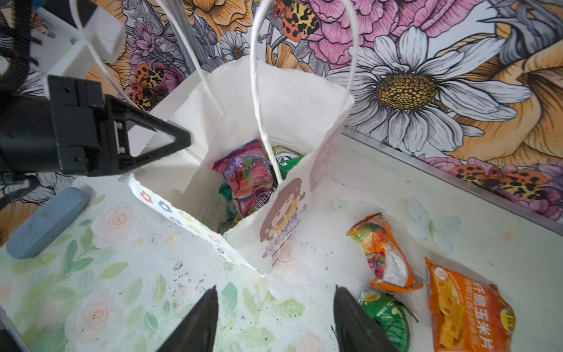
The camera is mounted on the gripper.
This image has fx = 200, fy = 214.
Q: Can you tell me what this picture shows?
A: A white bag with handles stands on a flower-patterned surface with colourful packets inside and beside it, while black gripper parts reach in from the left and bottom edges.
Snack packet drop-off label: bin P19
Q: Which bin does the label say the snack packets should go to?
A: The label says they go to bin P19.
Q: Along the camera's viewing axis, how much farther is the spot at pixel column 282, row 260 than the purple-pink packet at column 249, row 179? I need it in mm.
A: ~105 mm
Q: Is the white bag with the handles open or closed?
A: The white bag is open at the top.
